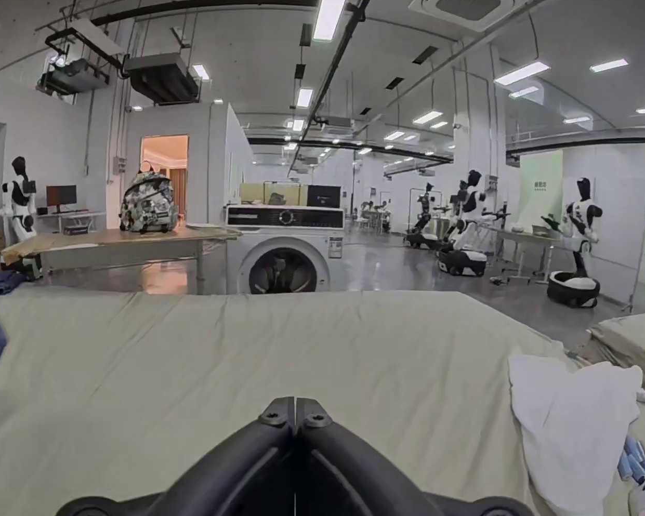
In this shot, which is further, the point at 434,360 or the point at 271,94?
the point at 271,94

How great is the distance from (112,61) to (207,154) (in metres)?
2.875

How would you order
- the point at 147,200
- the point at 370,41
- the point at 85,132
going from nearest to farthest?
the point at 147,200 → the point at 85,132 → the point at 370,41

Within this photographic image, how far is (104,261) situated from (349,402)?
3.384 feet

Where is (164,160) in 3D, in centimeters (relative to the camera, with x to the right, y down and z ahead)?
(-370.0, -236.6, 612.1)

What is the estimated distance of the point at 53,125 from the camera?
3.588m

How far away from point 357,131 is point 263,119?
2.690 meters

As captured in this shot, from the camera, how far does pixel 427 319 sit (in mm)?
778

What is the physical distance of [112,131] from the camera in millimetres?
4716

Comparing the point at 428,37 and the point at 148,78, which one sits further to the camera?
the point at 428,37

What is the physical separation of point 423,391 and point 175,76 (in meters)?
5.977

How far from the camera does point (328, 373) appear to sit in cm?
50.4

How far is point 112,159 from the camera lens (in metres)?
4.876

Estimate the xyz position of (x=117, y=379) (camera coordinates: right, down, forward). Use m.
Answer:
(-0.351, 0.208, 0.397)

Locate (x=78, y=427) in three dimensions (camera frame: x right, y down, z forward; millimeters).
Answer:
(-333, 235, 267)

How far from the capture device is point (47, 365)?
369mm

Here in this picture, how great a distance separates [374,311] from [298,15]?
272.54 inches

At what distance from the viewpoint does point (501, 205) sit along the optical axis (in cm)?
594.2

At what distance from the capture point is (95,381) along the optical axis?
0.373m

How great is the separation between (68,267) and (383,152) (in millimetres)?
7733

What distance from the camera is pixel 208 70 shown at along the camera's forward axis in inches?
265.48

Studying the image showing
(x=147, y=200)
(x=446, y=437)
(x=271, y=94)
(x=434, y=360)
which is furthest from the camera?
(x=271, y=94)

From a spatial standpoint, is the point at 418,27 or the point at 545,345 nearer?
the point at 545,345
